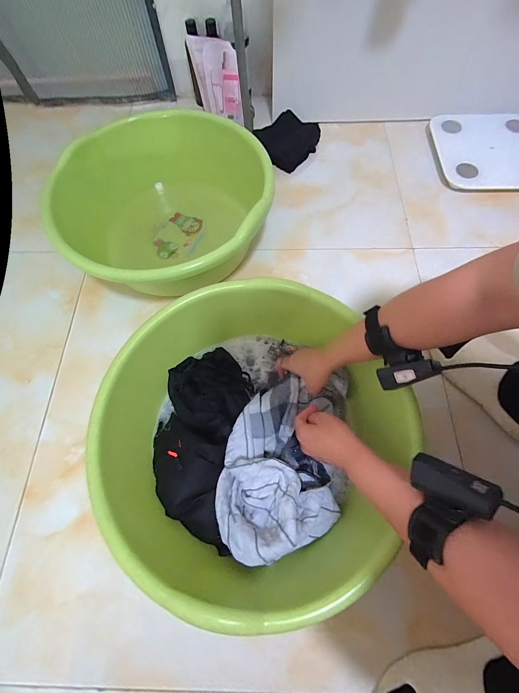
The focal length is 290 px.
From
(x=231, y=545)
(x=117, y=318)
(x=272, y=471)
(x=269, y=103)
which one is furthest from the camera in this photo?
(x=269, y=103)

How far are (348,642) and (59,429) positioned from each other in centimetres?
61.9

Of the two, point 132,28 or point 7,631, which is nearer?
point 7,631

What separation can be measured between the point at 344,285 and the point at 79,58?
41.25 inches

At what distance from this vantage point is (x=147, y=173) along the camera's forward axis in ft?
2.284

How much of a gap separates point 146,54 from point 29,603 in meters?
1.321

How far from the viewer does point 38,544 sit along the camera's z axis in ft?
1.625

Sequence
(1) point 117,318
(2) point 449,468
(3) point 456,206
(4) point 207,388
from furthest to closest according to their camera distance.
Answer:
(3) point 456,206, (1) point 117,318, (4) point 207,388, (2) point 449,468

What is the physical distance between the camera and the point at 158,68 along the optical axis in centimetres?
87.2

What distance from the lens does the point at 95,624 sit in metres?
0.452

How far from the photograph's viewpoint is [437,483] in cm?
28.0

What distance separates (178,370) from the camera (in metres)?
0.548

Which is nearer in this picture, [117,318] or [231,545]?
[231,545]

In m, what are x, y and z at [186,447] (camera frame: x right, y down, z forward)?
(-0.119, 0.164, 0.467)

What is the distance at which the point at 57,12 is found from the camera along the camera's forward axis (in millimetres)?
755

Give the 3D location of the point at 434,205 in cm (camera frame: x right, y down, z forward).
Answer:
(44.6, -35.9, 73.2)

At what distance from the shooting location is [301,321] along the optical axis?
1.672 ft

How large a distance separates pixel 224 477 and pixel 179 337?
25.2cm

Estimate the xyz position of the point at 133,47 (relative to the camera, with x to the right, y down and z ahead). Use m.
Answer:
(-0.362, -0.858, 0.824)

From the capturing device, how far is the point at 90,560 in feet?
1.573

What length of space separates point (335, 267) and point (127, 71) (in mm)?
909

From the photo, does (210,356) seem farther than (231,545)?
Yes

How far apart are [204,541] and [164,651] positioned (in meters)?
0.179
